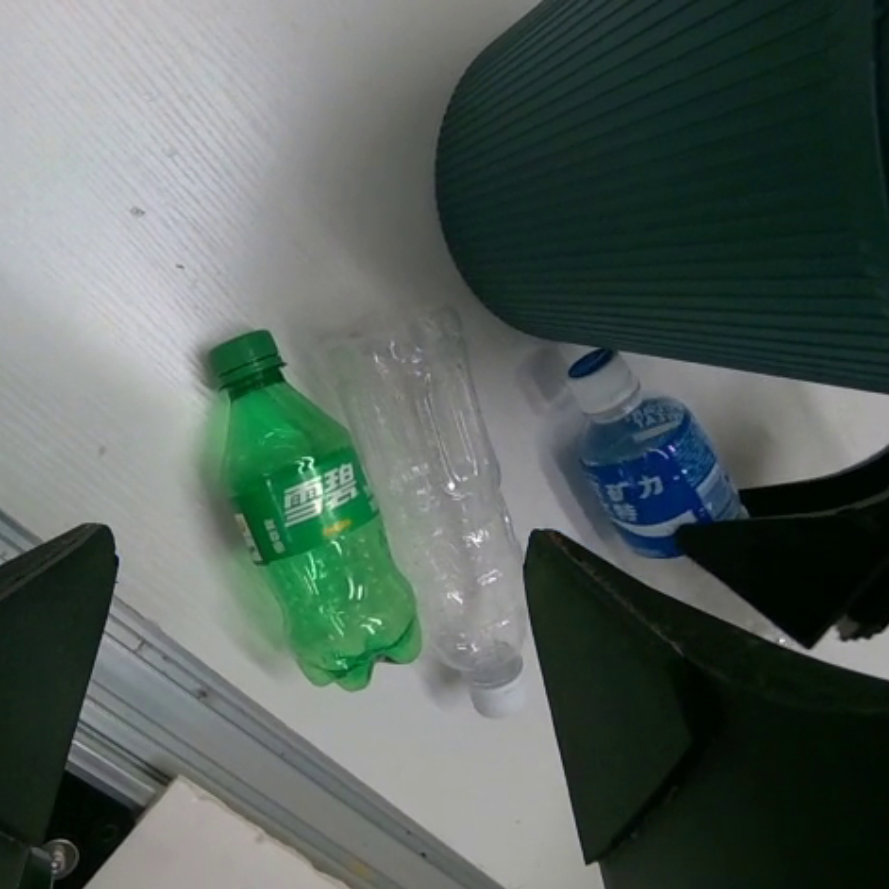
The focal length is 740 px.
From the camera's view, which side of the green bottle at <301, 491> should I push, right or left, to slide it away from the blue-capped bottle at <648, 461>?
Right.
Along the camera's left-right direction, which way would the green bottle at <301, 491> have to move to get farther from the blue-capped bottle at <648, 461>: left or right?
Left.
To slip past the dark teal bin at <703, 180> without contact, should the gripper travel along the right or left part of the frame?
Left.
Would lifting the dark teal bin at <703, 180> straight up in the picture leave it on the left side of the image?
No.
